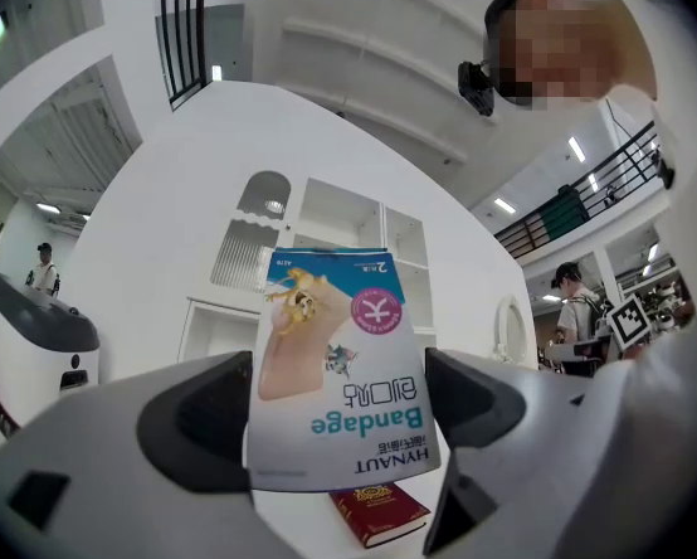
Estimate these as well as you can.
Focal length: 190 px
depth at the surface at (394, 175) ... 1.48 meters
range the surface at (390, 140) to the surface at (385, 101) ... 1.01 meters
the surface at (492, 183) z-depth ... 3.96 meters
sensor-to-surface at (385, 101) distance ... 3.37 meters
the surface at (252, 117) → the surface at (510, 233) length ... 5.26 meters
measured depth of the surface at (510, 233) ... 3.65 meters
the surface at (390, 140) observed depth ... 4.17 meters
